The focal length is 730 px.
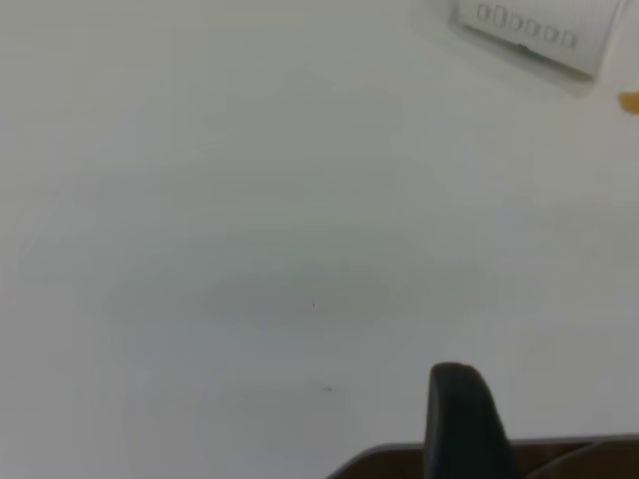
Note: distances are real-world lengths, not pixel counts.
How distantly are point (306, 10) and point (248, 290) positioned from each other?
0.26m

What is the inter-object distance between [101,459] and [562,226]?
0.35 meters

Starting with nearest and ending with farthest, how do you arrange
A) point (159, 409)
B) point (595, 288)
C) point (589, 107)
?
point (159, 409), point (595, 288), point (589, 107)

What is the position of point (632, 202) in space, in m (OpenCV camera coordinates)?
(0.231, -0.027, 0.552)

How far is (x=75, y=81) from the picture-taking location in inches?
23.19

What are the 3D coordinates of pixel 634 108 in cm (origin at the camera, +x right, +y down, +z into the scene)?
(24.8, -10.3, 59.1)

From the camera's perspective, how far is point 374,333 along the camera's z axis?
1.640 ft

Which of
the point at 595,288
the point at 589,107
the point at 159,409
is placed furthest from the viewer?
the point at 589,107

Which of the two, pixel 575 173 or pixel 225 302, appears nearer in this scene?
pixel 225 302

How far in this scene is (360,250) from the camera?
1.733 feet

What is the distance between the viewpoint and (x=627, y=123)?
58.4 centimetres

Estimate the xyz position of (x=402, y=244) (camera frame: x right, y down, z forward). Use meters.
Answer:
(0.060, 0.004, 0.531)

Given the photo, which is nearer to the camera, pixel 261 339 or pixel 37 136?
pixel 261 339

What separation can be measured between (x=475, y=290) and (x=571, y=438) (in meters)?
0.11

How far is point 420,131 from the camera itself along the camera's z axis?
577 millimetres

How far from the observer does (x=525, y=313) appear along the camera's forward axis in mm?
510

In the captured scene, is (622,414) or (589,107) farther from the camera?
(589,107)

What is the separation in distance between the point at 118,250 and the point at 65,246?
0.123 ft

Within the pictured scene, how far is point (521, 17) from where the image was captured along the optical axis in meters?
0.57

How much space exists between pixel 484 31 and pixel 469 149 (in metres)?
0.12

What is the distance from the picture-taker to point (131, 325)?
1.633 feet

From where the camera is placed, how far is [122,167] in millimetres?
554

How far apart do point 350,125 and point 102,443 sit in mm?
293
